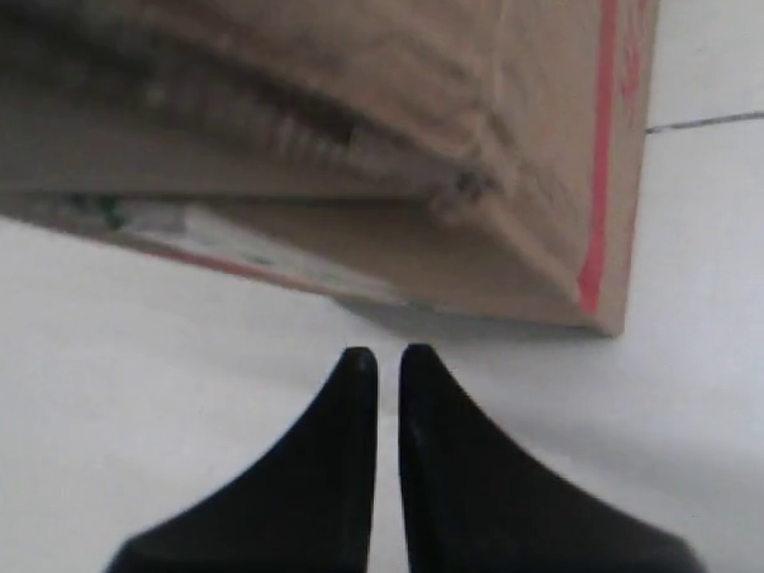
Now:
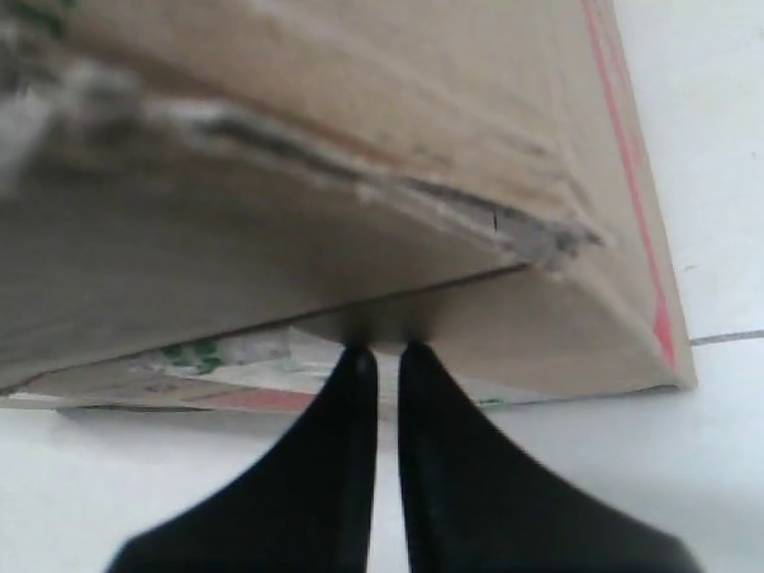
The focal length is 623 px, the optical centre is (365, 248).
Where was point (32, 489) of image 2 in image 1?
[28, 270]
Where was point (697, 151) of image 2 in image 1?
out of view
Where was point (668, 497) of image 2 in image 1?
[644, 267]
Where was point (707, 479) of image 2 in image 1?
[684, 251]
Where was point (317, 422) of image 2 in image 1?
on the gripper
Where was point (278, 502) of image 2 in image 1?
on the gripper
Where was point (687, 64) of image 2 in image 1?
out of view
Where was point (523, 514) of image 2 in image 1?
on the gripper
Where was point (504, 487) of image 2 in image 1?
on the gripper
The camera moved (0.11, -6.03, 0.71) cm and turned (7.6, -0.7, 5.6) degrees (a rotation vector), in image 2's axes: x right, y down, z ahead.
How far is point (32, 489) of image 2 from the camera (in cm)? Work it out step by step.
Same point in image 1: (28, 270)
Lens distortion: small
Corrected for the turn = (28, 270) rotated by (-7.6, 0.7, -5.6) degrees = (40, 386)
Disparity in y = 386 - 489 = -103 px
Pixels from centre = 386 - 248 = 138 px
Depth = (focal length * move down - pixels from centre * move ahead) / disparity = (623 * (-6.03) - 138 * 0.71) / (-103) = (-3756.69 - 97.98) / (-103) = -3854.67 / (-103) = 37.4 cm
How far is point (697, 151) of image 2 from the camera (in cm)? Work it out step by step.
Same point in image 1: out of view, so can't triangulate
Estimated depth ≈ 25.1 cm
